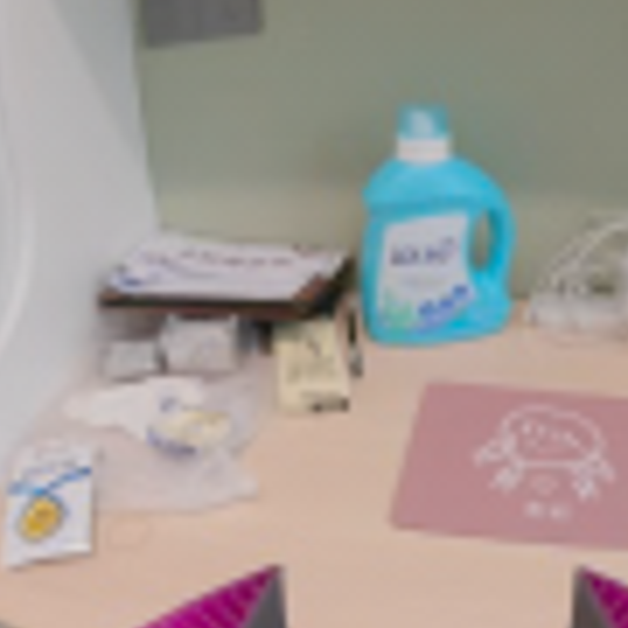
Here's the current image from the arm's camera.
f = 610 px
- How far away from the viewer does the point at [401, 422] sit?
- 61.3 cm
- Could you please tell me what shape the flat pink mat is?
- The pink mat looks rectangular, though its right side runs out of view.
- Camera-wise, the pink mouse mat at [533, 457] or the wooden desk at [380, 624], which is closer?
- the wooden desk
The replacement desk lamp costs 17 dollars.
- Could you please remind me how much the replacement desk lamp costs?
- It costs 17 dollars.
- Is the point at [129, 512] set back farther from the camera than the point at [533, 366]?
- no
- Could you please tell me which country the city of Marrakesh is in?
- Marrakesh is in Morocco.
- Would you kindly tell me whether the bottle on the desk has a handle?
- Yes, the bottle has a handle on its right side.
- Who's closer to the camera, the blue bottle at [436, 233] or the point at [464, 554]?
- the point at [464, 554]
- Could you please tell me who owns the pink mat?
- Sorry, the photo can't tell me that.
